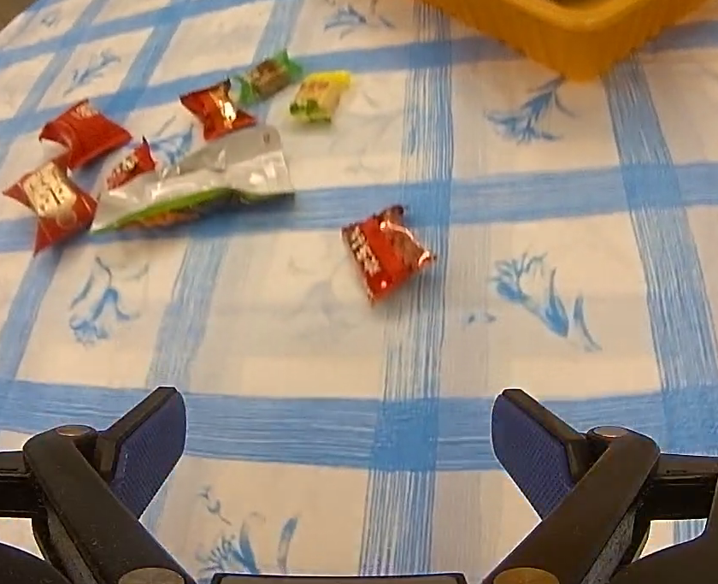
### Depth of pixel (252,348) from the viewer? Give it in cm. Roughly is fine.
It's 28 cm away.

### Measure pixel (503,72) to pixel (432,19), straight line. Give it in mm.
Approximately 78 mm.

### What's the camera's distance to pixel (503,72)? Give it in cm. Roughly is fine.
It's about 34 cm away.

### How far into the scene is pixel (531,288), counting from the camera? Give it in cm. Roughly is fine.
It's about 26 cm away.

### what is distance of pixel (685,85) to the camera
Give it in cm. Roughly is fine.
Estimated at 31 cm.

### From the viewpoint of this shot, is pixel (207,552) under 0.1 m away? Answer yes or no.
no

